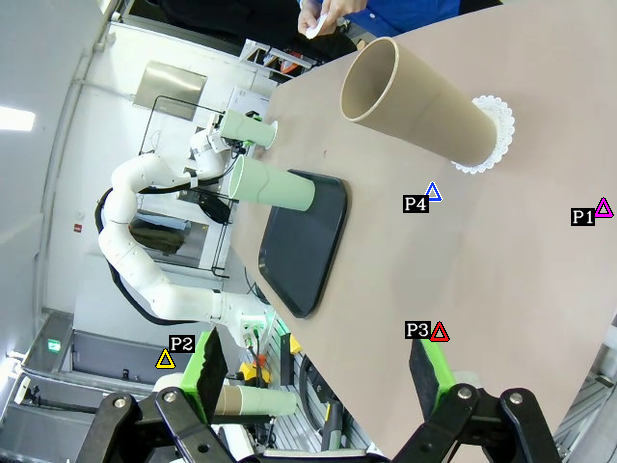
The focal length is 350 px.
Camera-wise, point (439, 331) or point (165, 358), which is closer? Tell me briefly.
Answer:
In the depth comparison of point (439, 331) and point (165, 358), the closer one is point (439, 331).
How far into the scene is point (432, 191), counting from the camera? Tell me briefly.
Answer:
Looking through the camera, point (432, 191) is about 411 millimeters away.
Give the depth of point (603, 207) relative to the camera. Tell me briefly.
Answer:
The camera is separated from point (603, 207) by 216 millimeters.
